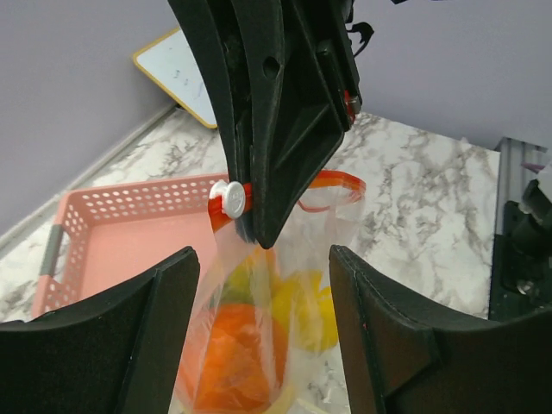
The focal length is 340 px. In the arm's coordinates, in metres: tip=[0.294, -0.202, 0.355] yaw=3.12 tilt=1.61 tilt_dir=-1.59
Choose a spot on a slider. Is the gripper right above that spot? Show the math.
Slider: at (230, 198)
Where the gripper would land: below the picture
Gap right in the picture ≈ -0.013 m
Gap up in the picture ≈ 0.012 m
Picture right, in the arm's axes = (cos(yaw), sin(yaw)) = (cos(3.12), sin(3.12)) = (-1.000, 0.022)
Picture up, in the arm's axes = (-sin(yaw), cos(yaw)) = (-0.022, -1.000)
Move = gap right × picture right + gap up × picture up = -0.013 × (-1.000, 0.022) + 0.012 × (-0.022, -1.000) = (0.013, -0.012) m
New position = tip + move = (0.294, -0.202) + (0.013, -0.012) = (0.307, -0.214) m
Length of the move = √(0.013² + (-0.012)²) = 0.018 m
Lined up (within 0.02 m)? 0.018 < 0.02, so yes
